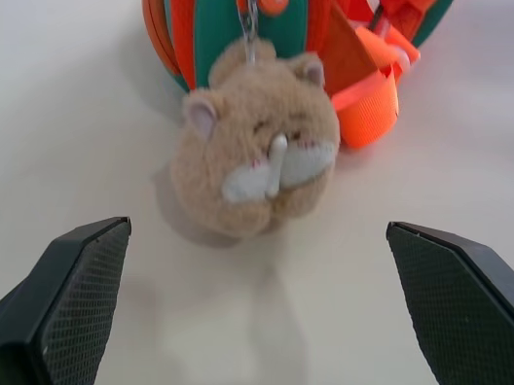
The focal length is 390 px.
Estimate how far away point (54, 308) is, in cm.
6.2
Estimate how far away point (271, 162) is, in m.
0.140
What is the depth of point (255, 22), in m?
0.150
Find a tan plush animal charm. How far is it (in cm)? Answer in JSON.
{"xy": [253, 152], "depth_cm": 13.7}
